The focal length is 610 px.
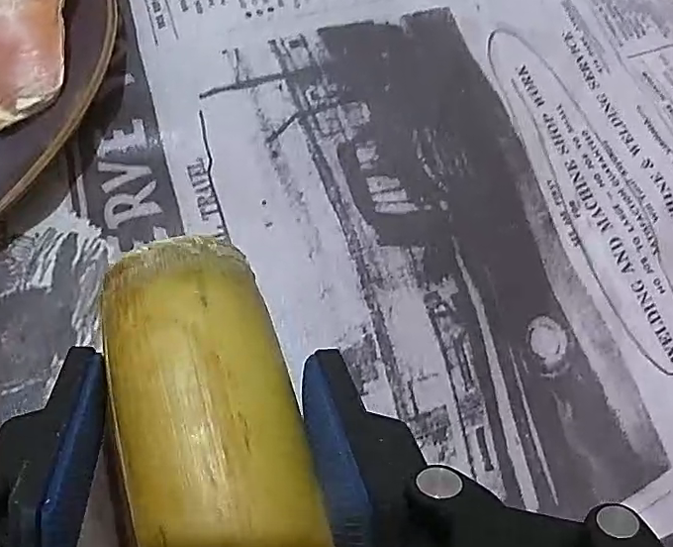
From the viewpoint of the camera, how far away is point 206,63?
0.591 feet

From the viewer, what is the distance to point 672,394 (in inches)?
6.25

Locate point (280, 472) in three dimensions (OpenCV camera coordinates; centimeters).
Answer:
(-0.8, 3.1, 9.3)

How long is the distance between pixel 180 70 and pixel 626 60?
0.174 meters

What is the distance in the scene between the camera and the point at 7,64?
0.160 meters

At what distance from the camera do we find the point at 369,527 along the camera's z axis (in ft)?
0.249

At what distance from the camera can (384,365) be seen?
0.468 feet

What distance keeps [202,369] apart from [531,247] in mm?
115

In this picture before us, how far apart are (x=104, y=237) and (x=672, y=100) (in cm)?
21.6

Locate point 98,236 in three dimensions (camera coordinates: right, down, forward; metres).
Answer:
(-0.060, -0.009, 0.147)

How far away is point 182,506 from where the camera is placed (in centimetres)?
8.8

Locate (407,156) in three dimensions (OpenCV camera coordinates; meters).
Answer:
(0.021, -0.033, 0.175)

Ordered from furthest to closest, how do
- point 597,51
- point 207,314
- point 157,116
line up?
point 597,51 → point 157,116 → point 207,314

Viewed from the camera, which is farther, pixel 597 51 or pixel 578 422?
pixel 597 51

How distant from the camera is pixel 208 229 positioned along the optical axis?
151mm

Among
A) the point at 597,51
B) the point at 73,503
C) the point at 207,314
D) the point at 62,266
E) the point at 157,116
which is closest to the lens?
the point at 73,503

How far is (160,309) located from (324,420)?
0.111ft

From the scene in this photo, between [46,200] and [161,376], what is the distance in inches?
3.32

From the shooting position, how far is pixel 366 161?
17.1 cm

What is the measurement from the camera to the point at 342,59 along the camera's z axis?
189mm

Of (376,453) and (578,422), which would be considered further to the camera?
(578,422)

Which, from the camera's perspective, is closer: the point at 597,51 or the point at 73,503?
the point at 73,503

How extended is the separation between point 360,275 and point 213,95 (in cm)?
7.2
